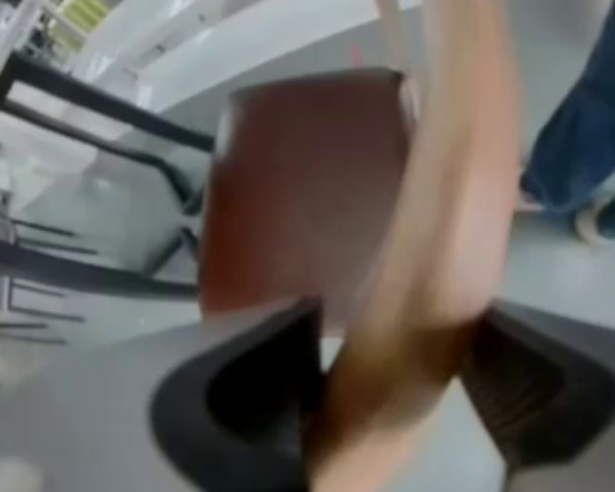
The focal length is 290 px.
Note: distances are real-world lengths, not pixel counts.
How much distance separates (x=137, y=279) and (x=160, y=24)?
84.7cm

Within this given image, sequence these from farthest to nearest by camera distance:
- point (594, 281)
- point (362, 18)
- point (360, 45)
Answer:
point (362, 18) > point (360, 45) > point (594, 281)

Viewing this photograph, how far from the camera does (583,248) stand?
0.525 m

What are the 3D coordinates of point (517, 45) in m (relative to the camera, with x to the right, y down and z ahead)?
(0.651, -0.610, 0.595)

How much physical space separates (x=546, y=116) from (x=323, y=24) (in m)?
1.076

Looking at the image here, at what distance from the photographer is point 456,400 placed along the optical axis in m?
0.653

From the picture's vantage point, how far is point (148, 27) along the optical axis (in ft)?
2.785

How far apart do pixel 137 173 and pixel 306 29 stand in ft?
3.392

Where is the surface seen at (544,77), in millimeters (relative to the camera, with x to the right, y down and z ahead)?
(696, -468, 562)

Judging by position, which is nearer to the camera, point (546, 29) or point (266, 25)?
point (546, 29)

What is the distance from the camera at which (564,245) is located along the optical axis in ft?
1.799

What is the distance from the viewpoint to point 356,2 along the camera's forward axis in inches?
41.11

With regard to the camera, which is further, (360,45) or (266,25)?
(266,25)

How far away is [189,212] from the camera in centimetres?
102.7

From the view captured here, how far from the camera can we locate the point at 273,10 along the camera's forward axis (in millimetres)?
1240

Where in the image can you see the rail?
(429,125)

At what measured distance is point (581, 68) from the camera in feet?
1.639

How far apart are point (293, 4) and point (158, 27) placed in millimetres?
781
